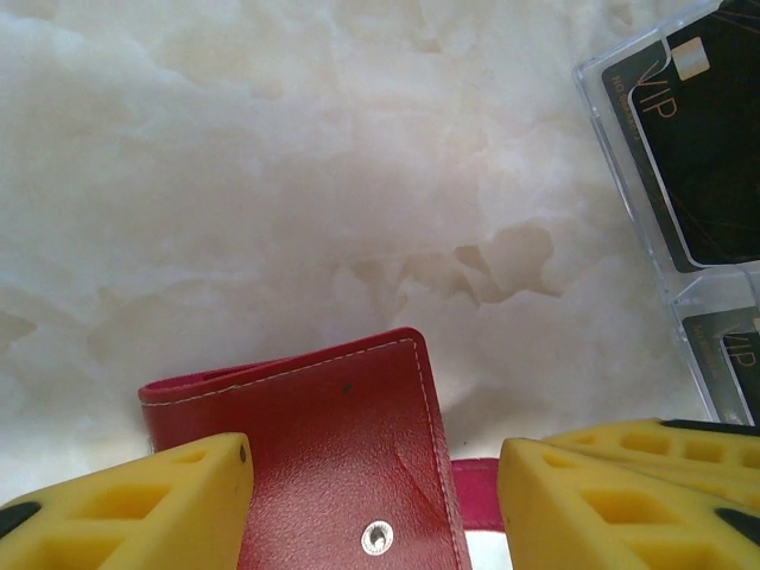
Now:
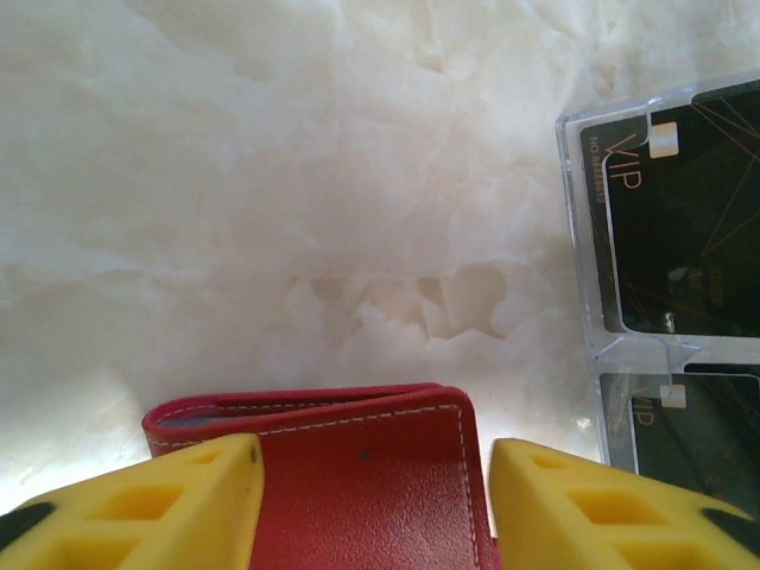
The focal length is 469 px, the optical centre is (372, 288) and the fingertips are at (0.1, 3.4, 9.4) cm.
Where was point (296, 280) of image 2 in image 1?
[338, 267]
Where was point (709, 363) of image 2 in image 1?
out of view
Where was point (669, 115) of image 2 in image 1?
[690, 32]
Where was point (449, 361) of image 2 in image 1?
[504, 324]
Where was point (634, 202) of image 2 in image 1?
[674, 130]
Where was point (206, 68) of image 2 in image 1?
[227, 98]
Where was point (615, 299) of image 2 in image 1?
[678, 236]
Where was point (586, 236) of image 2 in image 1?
[631, 178]
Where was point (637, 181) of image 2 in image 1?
[672, 108]
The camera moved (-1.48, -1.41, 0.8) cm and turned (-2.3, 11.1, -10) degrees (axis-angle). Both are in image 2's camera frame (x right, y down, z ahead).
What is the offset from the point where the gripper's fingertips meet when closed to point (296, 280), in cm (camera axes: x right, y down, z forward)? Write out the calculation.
Match in image 1: (338, 267)
Lens distortion: small
Without the rotation = (338, 267) rotated by (2.3, -11.1, 10) degrees = (250, 233)
Parallax in y = 233 − 280 = -47 px
Pixels from centre = 233 − 288 = -55 px
Depth = (focal length × move down − pixels from centre × move ahead) / parallax = (469 × (-1.41) − (-55) × 0.8) / (-47) = (-661.29 − (-44)) / (-47) = -617.29 / (-47) = 13.1 cm
Right of the camera = (x − centre x) × depth / focal length = (296 − 372) × 13.1 / 469 = -2.1 cm
Down from the camera = (y − centre y) × depth / focal length = (280 − 288) × 13.1 / 469 = -0.2 cm
Offset = (right, down, depth) − fingertips = (-2.1, -0.2, 13.1) − (0.1, 3.4, 9.4) = (-2.2, -3.6, 3.7) cm
Between the fingers? no
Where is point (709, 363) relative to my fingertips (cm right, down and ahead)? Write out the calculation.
Match in image 1: out of view, so can't triangulate
Estimated depth ≈ 18.0 cm
Right of the camera ≈ 13.1 cm
Down from the camera ≈ 2.9 cm
Offset = (right, down, depth) − fingertips = (13.1, 2.9, 18.0) − (0.1, 3.4, 9.4) = (13.0, -0.5, 8.6) cm
Between the fingers? no
